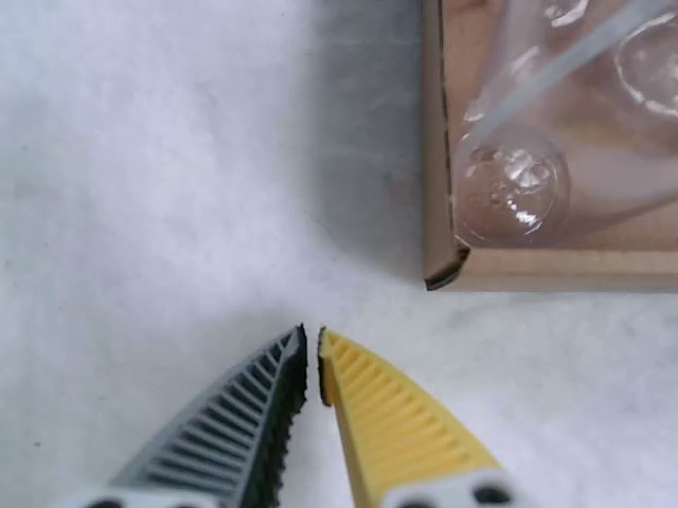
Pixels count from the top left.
What depth does the camera see the point at (82, 340) at?
[a] 15 centimetres [b] 10 centimetres [c] 25 centimetres
-> a
distance from camera to the point at (396, 125)?
[a] 50 centimetres [b] 16 centimetres [c] 28 centimetres
-> b
Quick one: depth of the point at (193, 288)?
[a] 22 centimetres [b] 11 centimetres [c] 16 centimetres
-> c
How long would a straight line from the point at (528, 410) to the point at (396, 125) be?
[a] 7 centimetres [b] 10 centimetres [c] 22 centimetres [d] 15 centimetres
-> b
